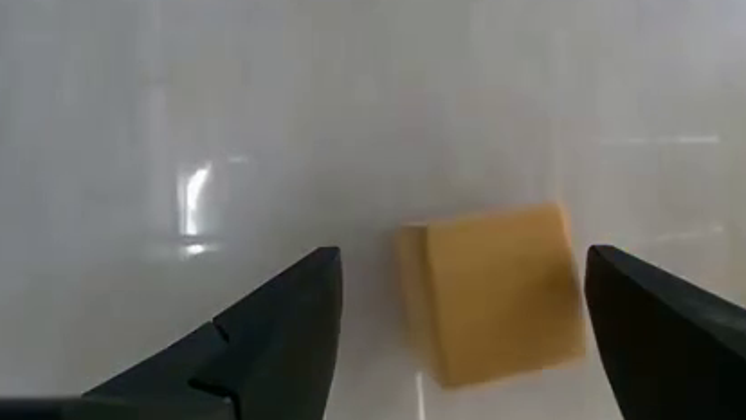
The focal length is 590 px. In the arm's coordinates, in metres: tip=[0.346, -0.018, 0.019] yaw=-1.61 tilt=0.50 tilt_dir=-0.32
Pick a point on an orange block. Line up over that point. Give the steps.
Orange block: pixel (494, 291)
Going straight down, the gripper lands at: (479, 276)
Error right in the picture ≈ -0.001 m
Error up in the picture ≈ -0.002 m
Picture right, in the arm's axes = (cos(yaw), sin(yaw)) = (cos(-1.61), sin(-1.61)) = (-0.039, -0.999)
Picture up, in the arm's axes = (-sin(yaw), cos(yaw)) = (0.999, -0.039)
Move = error right × picture right + error up × picture up = -0.001 × (-0.039, -0.999) + (-0.002) × (0.999, -0.039) = (-0.002, 0.001) m
Goal = tip + move = (0.346, -0.018) + (-0.002, 0.001) = (0.344, -0.017) m
Length of the move = √((-0.002)² + 0.001²) = 0.002 m
Lined up before the move (within 0.02 m)? 0.002 < 0.02, so yes
